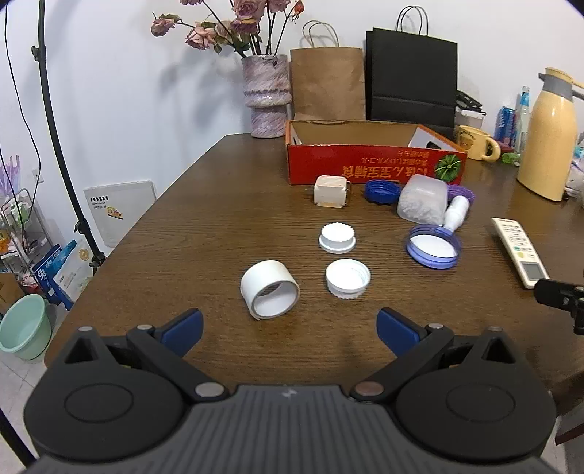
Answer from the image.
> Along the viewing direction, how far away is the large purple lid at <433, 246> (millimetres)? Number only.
293
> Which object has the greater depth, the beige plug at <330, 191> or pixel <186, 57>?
pixel <186, 57>
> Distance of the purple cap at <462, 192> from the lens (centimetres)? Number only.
38
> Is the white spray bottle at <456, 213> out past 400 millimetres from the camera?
No
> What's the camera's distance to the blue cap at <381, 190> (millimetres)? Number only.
389
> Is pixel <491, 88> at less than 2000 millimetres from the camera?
Yes
